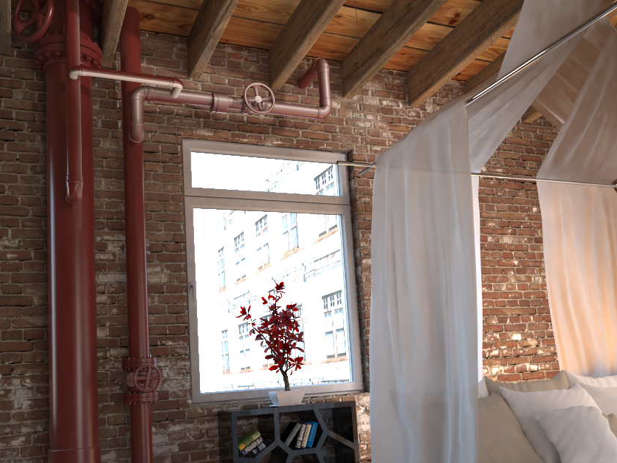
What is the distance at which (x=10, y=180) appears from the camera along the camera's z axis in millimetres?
3936

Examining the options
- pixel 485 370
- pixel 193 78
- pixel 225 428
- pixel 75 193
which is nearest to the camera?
pixel 75 193

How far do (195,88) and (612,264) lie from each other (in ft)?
9.77

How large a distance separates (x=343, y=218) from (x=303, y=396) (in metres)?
1.35

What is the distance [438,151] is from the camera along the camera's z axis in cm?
289

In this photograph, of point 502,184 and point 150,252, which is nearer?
point 150,252

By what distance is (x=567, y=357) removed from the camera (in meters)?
3.73

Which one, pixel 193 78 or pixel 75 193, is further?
pixel 193 78

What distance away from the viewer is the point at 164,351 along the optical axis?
405 centimetres

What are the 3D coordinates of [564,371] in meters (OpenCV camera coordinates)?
(1.49, 0.81, 3.70)

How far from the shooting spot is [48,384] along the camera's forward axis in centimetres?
375

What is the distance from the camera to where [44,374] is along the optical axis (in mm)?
3753

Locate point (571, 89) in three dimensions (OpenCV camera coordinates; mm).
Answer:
(1489, -799, 3758)

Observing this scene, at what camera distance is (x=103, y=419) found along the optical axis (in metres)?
3.81

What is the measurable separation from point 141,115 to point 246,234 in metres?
1.09

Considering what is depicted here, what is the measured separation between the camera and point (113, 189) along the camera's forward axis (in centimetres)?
417

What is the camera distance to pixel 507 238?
5382mm

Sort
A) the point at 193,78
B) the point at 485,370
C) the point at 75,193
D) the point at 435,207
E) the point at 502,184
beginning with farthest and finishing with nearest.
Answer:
1. the point at 502,184
2. the point at 485,370
3. the point at 193,78
4. the point at 75,193
5. the point at 435,207

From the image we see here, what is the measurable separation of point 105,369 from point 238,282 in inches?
41.5

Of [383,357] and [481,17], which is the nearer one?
[383,357]

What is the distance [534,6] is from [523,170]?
3063 millimetres

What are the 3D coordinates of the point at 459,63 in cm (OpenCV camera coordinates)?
(106, -118, 469)

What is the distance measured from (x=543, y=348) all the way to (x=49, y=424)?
12.4 ft
